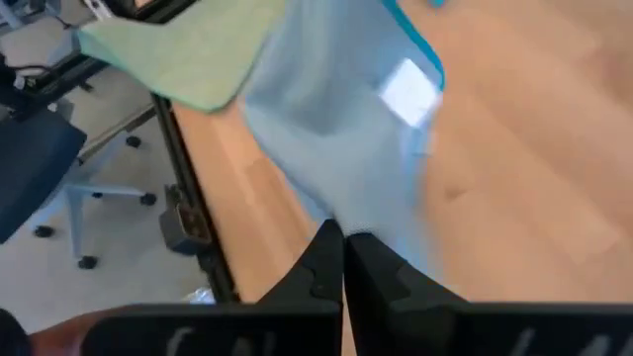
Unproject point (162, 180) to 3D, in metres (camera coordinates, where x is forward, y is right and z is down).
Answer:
(1.577, -0.746, 0.009)

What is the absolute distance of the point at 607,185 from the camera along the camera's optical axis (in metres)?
0.284

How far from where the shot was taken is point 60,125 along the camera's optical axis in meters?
1.211

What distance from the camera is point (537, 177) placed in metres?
0.304

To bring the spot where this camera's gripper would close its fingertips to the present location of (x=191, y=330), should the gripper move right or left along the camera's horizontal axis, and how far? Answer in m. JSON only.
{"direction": "left", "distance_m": 0.024}

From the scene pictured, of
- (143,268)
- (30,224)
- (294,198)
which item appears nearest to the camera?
(294,198)

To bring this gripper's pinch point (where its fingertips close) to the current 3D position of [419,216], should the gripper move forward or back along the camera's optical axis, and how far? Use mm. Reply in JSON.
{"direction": "forward", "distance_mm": 214}

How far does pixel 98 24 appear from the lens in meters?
0.503

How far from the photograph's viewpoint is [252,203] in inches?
15.27

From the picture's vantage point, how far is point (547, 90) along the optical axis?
13.17 inches

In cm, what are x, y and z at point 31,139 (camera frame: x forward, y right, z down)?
(122.4, -108.9, -14.9)

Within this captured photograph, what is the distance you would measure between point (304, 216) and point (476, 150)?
195mm

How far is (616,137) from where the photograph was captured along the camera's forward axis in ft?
0.975

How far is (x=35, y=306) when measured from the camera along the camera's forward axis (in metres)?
1.524

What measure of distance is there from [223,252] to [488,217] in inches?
11.24

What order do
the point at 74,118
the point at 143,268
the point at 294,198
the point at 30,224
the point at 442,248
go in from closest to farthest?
the point at 442,248, the point at 294,198, the point at 143,268, the point at 30,224, the point at 74,118

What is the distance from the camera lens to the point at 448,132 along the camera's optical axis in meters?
0.349

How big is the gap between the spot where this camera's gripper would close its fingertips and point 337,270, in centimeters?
4.1

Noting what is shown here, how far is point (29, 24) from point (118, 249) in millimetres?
1448

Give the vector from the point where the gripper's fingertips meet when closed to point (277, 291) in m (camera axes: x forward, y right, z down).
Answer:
(-0.049, -0.017, 0.003)

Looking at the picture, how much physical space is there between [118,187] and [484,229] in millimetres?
1654

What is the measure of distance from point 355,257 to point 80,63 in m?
0.712

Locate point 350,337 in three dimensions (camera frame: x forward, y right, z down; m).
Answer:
(0.298, 0.034, 0.148)

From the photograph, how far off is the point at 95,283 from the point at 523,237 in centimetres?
173.0

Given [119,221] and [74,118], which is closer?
[119,221]

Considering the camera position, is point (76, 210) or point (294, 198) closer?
point (294, 198)

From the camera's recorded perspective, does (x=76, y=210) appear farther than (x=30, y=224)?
No
